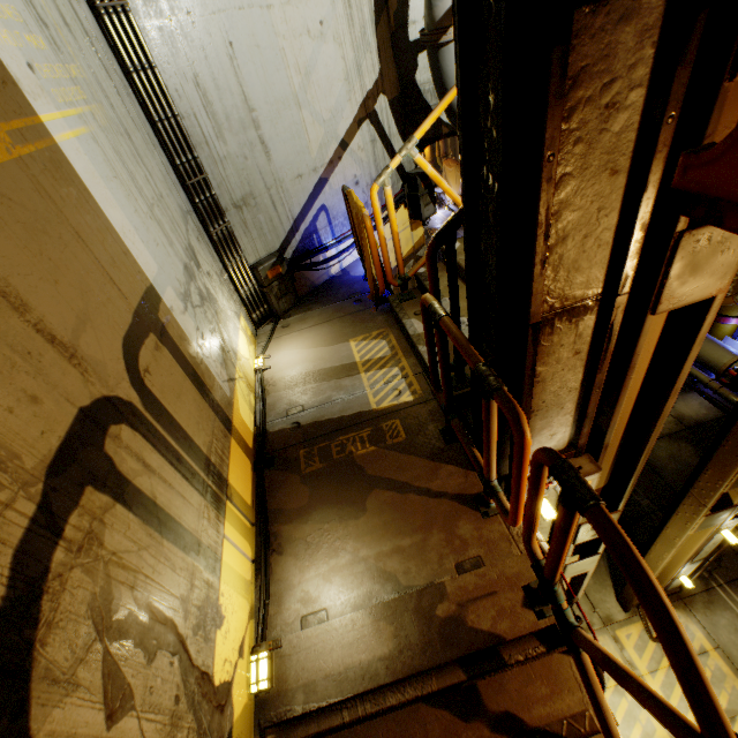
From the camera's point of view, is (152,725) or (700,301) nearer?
(152,725)

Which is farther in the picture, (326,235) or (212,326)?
(326,235)

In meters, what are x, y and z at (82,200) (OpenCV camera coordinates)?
(-1.68, -0.99, 2.16)

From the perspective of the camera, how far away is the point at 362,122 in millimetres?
5668

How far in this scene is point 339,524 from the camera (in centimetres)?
292

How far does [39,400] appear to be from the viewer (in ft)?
4.74

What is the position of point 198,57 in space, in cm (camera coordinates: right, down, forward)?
(-179, -328, 388)

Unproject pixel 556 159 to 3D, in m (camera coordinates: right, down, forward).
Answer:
(0.71, -0.80, 1.40)

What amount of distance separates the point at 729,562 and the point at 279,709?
29.7 feet

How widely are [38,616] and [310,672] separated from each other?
5.45 feet

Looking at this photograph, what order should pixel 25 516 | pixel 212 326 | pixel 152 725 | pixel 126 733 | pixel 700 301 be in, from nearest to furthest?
pixel 25 516
pixel 126 733
pixel 152 725
pixel 700 301
pixel 212 326

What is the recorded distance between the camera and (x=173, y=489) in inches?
84.0

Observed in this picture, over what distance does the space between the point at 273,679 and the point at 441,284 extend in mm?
3829

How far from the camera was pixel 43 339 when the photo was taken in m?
1.56

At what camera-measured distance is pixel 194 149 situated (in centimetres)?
407

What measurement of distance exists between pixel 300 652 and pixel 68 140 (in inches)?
136

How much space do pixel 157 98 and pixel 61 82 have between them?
1.62m

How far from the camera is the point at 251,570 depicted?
2793mm

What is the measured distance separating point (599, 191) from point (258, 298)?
4.48 metres

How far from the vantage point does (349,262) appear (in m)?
6.41

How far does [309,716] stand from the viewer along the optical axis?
2154mm

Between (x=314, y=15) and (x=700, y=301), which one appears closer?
(x=700, y=301)

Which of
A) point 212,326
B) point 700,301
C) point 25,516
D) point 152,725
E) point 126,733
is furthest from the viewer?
point 212,326
